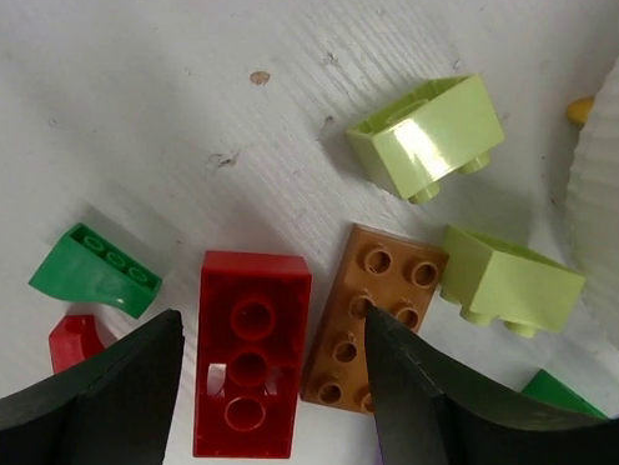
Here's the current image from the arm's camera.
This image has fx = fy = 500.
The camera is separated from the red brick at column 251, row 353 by 5.9 inches.
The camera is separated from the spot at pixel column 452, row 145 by 5.1 inches.
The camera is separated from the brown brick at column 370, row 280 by 6.3 inches.
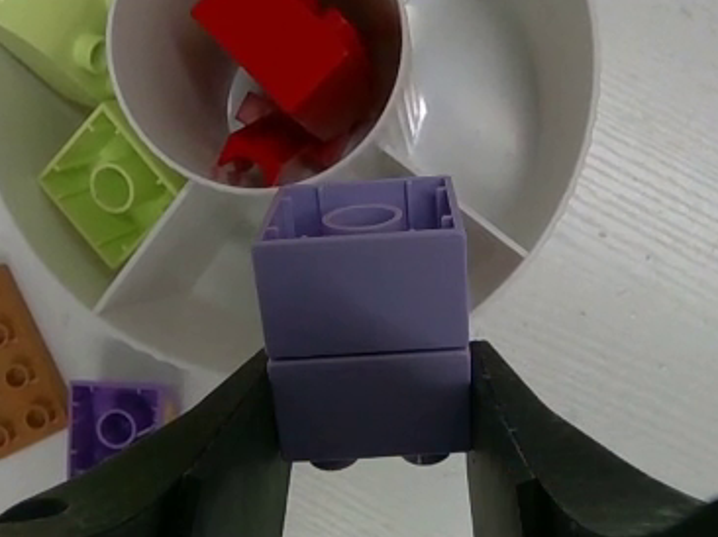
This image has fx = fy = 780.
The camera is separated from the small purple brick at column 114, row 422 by 10.5 inches.
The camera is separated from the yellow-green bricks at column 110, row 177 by 8.0 inches.
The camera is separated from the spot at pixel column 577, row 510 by 2.7 inches.
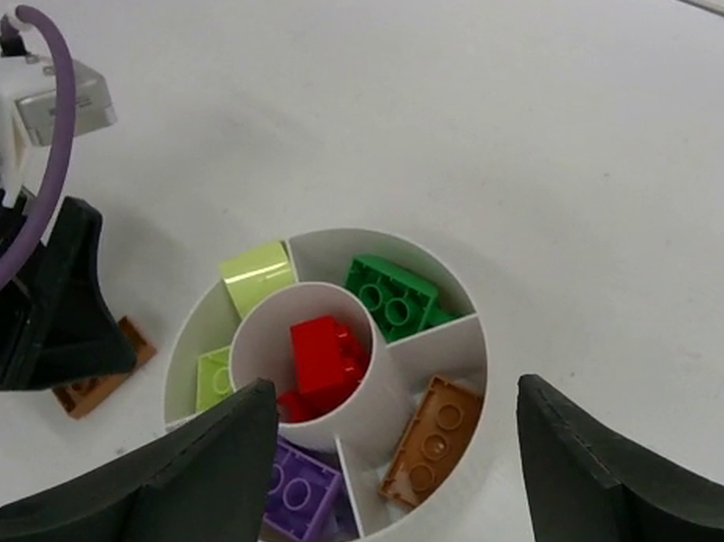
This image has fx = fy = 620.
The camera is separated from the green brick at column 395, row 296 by 12.0 inches.
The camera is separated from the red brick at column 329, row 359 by 10.1 inches.
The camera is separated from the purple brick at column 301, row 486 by 10.3 inches.
